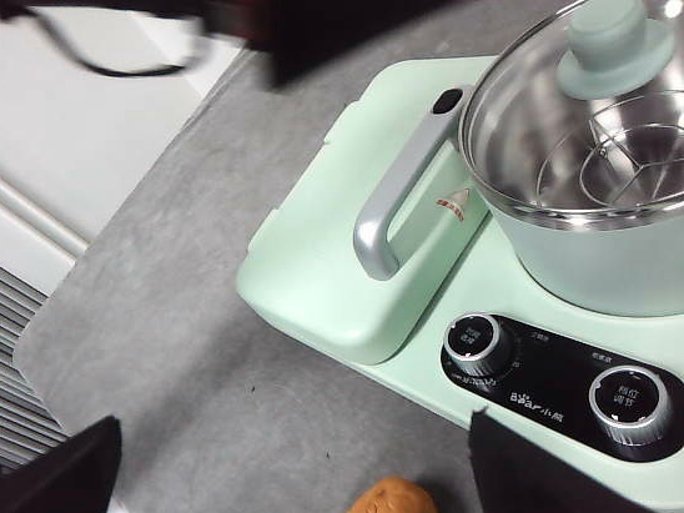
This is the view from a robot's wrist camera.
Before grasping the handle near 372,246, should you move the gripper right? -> Yes.
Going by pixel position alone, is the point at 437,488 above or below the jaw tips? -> Below.
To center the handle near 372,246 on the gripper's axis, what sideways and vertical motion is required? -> Right: 0.048 m / down: 0.025 m.
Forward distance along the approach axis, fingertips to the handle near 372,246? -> Around 0.234 m.
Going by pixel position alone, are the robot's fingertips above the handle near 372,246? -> No.
